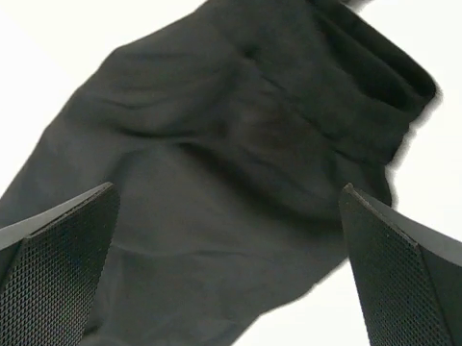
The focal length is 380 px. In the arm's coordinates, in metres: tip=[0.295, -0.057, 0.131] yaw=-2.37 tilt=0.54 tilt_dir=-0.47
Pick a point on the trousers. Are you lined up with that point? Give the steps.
Trousers: pixel (243, 144)
Spot straight below the gripper: (268, 110)
Gap right in the picture ≈ -0.016 m
Gap up in the picture ≈ -0.025 m
Picture right, in the arm's axes = (cos(yaw), sin(yaw)) = (cos(-2.37), sin(-2.37)) = (-0.717, -0.697)
Picture up, in the arm's axes = (-sin(yaw), cos(yaw)) = (0.697, -0.717)
Move = gap right × picture right + gap up × picture up = -0.016 × (-0.717, -0.697) + (-0.025) × (0.697, -0.717) = (-0.006, 0.029) m
New position = tip + move = (0.295, -0.057) + (-0.006, 0.029) = (0.289, -0.028) m
Distance to move = √((-0.006)² + 0.029²) = 0.030 m
Lined up (within 0.02 m)? 0.030 ≥ 0.02, so no
